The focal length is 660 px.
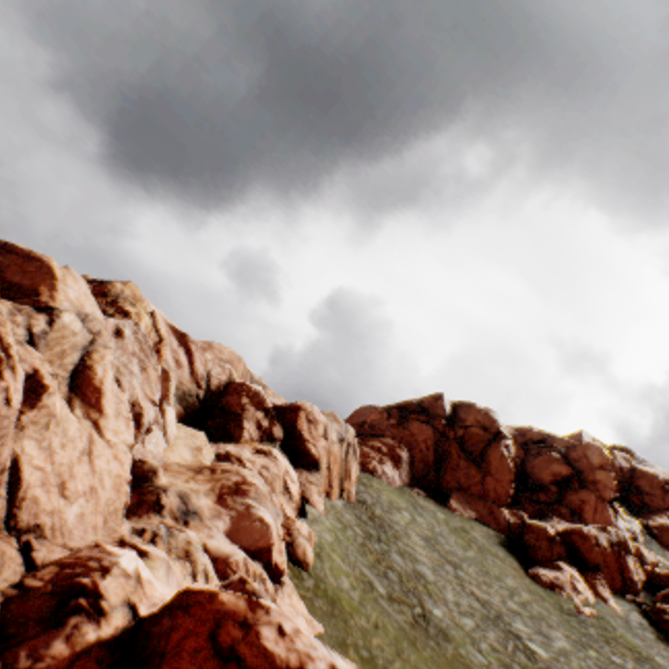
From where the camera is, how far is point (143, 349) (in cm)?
2920

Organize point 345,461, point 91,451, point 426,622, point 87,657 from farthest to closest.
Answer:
point 345,461 → point 426,622 → point 91,451 → point 87,657

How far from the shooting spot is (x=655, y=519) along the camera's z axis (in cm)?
7666

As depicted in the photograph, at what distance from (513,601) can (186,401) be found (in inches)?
1046

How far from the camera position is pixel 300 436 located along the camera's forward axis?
43765 millimetres

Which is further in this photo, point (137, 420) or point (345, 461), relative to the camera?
point (345, 461)

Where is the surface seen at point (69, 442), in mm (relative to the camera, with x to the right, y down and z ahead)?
(-7816, 3250, 19195)

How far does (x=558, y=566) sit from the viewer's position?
2205 inches

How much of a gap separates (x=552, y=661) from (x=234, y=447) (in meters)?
23.1

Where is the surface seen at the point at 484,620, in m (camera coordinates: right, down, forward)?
(9.13, 17.66, 40.58)

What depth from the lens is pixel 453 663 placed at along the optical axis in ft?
111

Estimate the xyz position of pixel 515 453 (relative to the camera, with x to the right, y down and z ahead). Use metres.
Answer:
(20.77, 13.96, 76.69)

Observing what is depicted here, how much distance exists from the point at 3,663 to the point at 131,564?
12.4 ft

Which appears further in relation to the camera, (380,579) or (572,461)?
(572,461)

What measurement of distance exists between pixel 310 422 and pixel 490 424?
2824 centimetres

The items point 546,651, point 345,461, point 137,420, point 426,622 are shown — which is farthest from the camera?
point 345,461

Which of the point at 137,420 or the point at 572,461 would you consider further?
the point at 572,461

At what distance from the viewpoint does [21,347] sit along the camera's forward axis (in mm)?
18321

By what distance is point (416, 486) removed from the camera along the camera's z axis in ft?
197

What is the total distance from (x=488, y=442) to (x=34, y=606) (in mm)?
56864

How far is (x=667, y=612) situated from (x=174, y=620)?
54055 mm

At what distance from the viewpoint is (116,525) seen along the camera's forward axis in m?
21.3

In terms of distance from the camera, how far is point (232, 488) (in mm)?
29682
